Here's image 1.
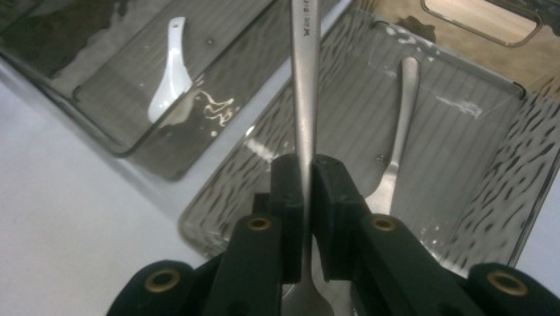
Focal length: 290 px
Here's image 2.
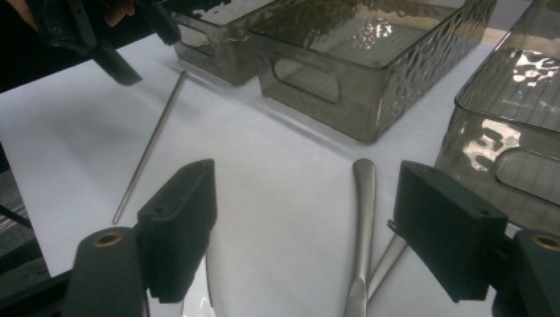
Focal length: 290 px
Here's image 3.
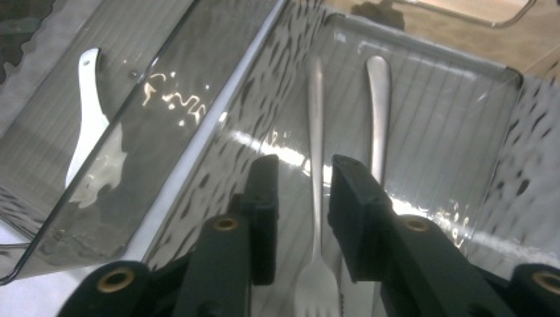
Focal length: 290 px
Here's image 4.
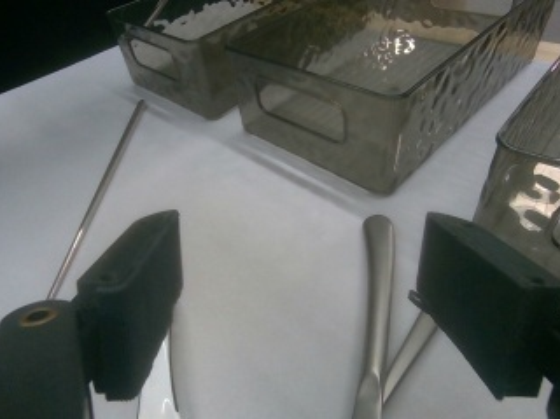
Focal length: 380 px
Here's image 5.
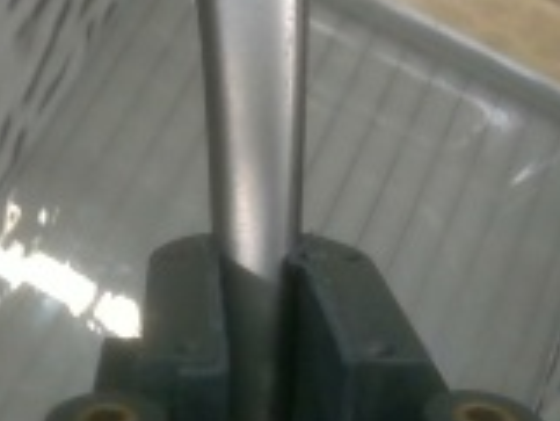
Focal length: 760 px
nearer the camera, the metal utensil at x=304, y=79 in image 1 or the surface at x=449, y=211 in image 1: The metal utensil at x=304, y=79 in image 1.
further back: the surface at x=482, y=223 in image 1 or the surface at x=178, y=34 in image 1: The surface at x=178, y=34 in image 1.
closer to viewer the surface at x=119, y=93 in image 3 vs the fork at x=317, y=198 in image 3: The fork at x=317, y=198 in image 3.
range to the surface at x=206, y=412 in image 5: 7 cm.
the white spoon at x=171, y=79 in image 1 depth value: 26 cm.
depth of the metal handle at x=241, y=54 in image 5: 8 cm.
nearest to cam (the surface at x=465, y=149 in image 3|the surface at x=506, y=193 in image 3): The surface at x=506, y=193 in image 3.
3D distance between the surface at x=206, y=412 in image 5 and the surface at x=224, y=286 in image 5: 2 cm.
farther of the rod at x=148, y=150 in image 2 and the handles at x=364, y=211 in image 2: The rod.
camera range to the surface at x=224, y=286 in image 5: 8 cm.
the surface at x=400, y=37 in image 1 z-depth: 27 cm.
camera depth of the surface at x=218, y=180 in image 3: 16 cm.
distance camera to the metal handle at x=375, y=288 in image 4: 21 cm.
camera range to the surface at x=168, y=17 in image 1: 30 cm.
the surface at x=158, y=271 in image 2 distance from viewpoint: 7 cm.
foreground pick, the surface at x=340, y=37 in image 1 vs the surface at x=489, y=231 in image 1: The surface at x=489, y=231 in image 1.
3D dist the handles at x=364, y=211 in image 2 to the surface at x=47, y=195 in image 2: 28 cm.
